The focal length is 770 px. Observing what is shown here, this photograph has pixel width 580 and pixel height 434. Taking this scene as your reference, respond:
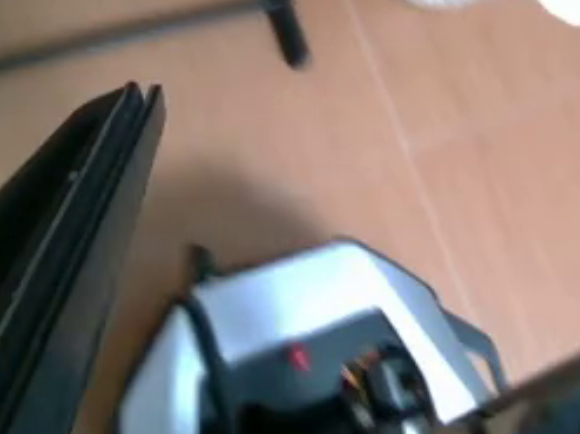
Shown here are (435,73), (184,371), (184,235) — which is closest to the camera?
(184,371)

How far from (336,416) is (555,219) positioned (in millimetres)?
687

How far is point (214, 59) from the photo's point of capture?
1.332 metres

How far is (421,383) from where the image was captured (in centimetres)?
111.8

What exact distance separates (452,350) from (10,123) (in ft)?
2.460

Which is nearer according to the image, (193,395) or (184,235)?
(193,395)

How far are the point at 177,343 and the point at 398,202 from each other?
0.557m

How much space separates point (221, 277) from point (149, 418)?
0.192 m

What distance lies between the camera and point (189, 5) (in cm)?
132.8

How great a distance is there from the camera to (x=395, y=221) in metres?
1.400

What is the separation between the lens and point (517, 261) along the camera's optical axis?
147.3 cm

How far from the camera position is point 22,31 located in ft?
4.057

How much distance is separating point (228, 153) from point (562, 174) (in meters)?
0.700

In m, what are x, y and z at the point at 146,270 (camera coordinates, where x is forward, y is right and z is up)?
(1.255, -0.219, -0.080)

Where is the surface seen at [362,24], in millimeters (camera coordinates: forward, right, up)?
(1433, 140, 369)

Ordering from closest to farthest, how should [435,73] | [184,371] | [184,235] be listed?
1. [184,371]
2. [184,235]
3. [435,73]

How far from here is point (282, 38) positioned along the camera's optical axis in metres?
1.362

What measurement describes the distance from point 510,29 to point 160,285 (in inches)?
34.63

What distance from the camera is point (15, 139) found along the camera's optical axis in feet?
3.997

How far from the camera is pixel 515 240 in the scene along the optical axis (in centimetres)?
147.9

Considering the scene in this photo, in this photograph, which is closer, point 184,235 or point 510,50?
point 184,235

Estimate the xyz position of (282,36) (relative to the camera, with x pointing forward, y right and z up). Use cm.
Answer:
(136.0, -1.0, 32.5)
